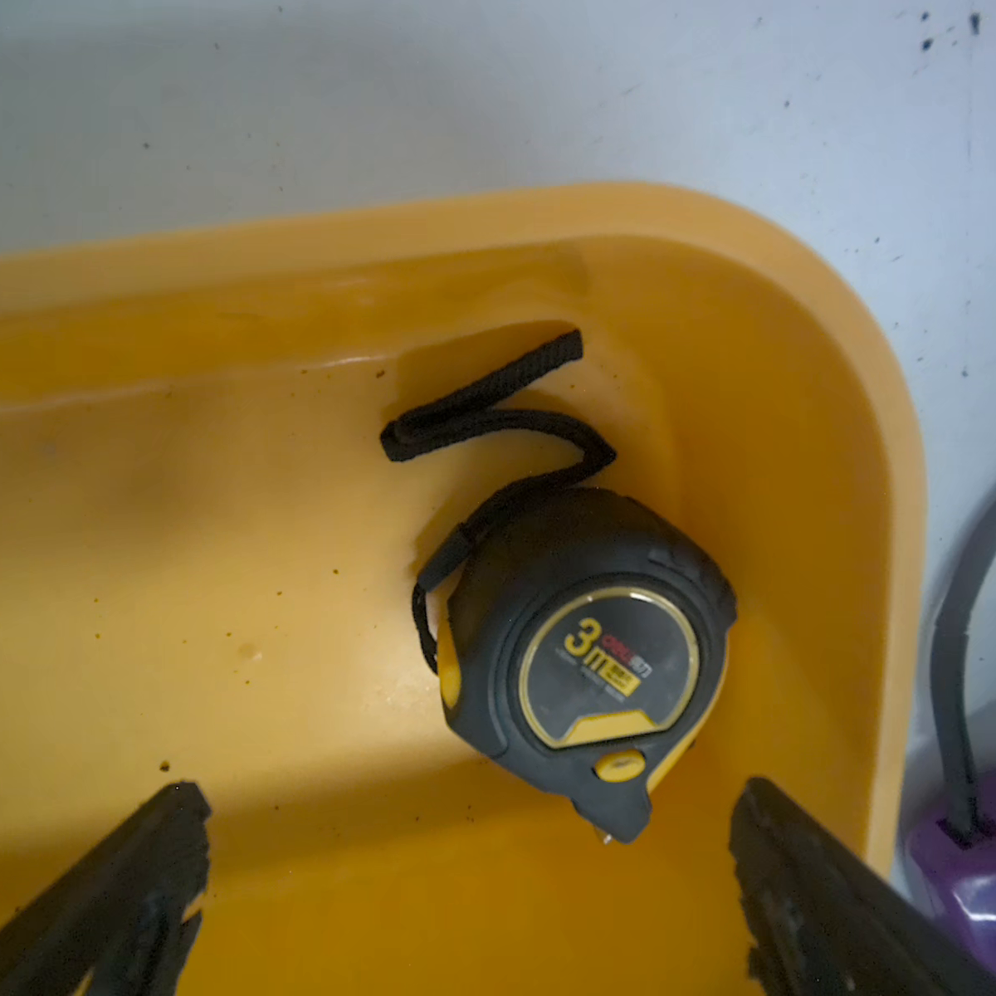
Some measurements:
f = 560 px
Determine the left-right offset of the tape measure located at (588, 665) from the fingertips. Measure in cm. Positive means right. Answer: 2.4
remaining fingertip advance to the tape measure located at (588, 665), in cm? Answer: 2.6
